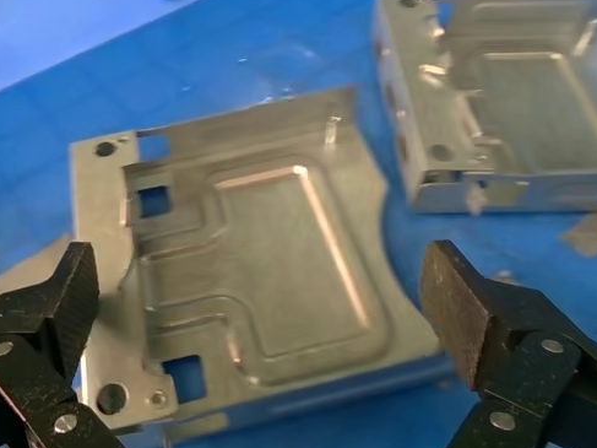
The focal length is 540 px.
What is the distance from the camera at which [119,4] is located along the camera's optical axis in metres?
0.265

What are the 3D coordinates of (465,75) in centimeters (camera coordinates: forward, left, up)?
(25.8, -7.5, 6.8)

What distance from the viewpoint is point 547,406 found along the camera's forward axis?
0.094 m

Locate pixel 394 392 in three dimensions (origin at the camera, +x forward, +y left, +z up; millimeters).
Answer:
(169, -28, -51)

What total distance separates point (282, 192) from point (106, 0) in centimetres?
14.4

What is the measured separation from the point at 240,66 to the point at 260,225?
101 mm

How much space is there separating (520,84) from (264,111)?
12.4 centimetres

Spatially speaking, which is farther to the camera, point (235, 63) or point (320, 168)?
point (235, 63)

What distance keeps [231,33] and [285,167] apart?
0.341 ft

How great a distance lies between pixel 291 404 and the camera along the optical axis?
156mm

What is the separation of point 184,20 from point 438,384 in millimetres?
223

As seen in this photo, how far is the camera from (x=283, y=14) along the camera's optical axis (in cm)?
29.0

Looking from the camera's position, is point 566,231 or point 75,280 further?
point 566,231

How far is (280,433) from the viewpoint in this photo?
160mm

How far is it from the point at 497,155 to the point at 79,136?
17.7 centimetres

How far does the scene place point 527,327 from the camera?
0.393 feet

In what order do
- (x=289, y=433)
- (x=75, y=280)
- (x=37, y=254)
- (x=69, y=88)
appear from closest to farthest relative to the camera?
(x=75, y=280), (x=289, y=433), (x=37, y=254), (x=69, y=88)

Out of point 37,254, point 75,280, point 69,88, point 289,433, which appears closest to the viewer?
point 75,280

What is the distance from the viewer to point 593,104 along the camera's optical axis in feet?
0.825

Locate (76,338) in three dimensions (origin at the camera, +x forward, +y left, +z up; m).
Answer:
(0.128, 0.056, -0.029)

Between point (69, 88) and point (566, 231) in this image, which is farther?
point (69, 88)

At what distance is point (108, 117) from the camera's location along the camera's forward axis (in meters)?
0.237

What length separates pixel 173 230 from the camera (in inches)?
7.65
